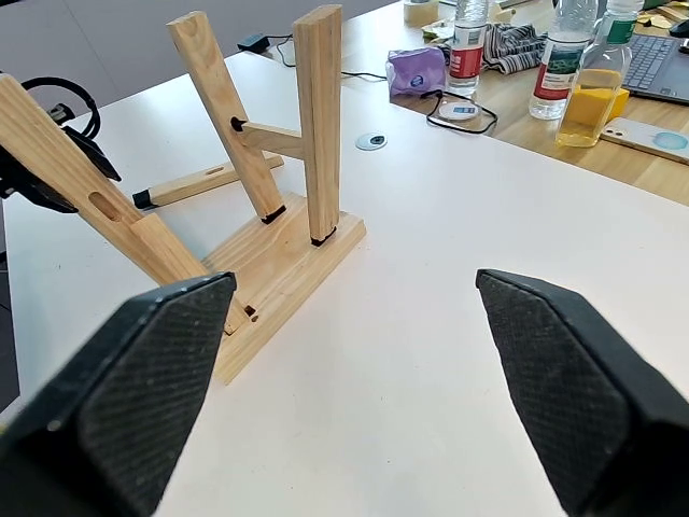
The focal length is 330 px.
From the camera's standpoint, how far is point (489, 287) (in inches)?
3.82

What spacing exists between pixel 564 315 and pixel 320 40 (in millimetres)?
240

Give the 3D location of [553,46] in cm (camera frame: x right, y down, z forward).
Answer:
(31.7, -34.8, 51.6)

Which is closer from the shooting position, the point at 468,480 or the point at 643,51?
the point at 468,480

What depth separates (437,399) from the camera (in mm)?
276

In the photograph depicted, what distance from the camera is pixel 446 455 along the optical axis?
248 mm

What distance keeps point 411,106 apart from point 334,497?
0.654 metres

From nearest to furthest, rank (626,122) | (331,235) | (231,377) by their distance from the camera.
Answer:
(231,377) < (331,235) < (626,122)

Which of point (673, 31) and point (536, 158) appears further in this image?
point (673, 31)

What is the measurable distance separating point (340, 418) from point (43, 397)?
0.834 feet

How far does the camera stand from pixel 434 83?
67.4 centimetres

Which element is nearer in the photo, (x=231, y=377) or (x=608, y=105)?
(x=231, y=377)

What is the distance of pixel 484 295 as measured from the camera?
0.332 ft

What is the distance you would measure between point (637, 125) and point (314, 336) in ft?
1.944

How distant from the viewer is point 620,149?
489 mm

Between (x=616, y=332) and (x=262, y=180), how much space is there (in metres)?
0.385

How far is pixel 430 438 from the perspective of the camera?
10.11 inches

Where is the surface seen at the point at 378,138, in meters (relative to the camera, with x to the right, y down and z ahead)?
(0.044, -0.227, 0.579)

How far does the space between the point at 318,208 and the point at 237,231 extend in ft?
0.491

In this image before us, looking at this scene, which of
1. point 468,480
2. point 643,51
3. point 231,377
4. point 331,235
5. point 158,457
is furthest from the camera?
point 643,51

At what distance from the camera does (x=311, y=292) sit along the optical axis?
1.180 feet

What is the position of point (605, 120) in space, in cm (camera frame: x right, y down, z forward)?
(37.9, -22.0, 49.0)

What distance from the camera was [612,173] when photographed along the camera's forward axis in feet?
1.498
